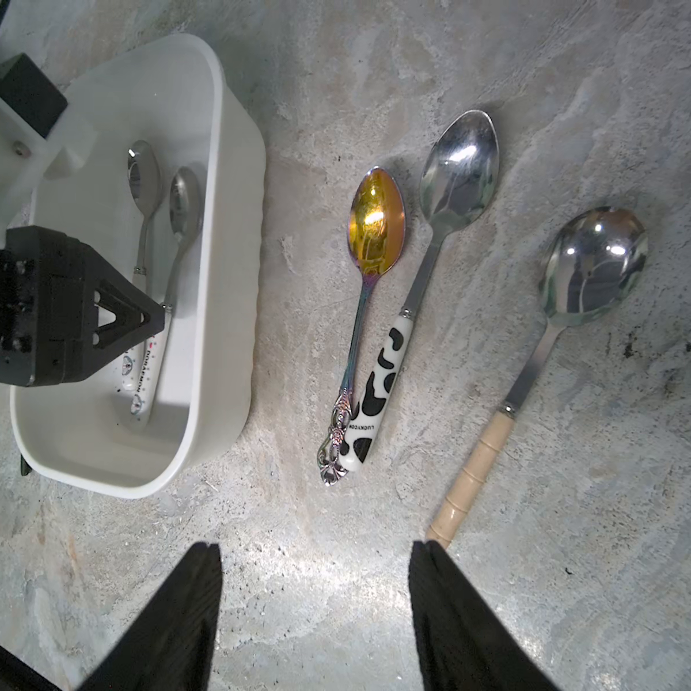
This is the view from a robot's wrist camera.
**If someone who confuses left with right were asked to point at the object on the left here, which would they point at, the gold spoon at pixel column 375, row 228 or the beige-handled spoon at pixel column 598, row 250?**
the beige-handled spoon

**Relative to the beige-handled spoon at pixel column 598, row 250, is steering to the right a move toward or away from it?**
toward

